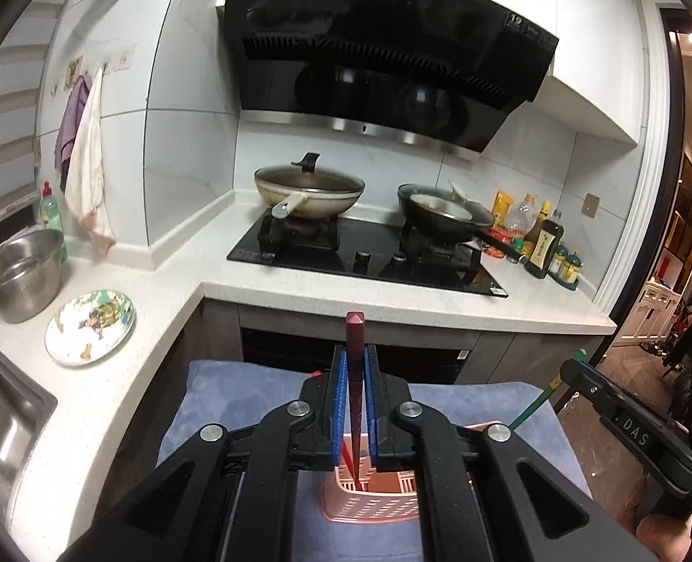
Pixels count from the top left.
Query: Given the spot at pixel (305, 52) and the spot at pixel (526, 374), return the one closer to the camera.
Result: The spot at pixel (305, 52)
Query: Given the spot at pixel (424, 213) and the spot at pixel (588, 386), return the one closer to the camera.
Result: The spot at pixel (588, 386)
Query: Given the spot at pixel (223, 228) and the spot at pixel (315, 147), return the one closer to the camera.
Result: The spot at pixel (223, 228)
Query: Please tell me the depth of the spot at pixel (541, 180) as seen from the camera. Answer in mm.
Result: 1013mm
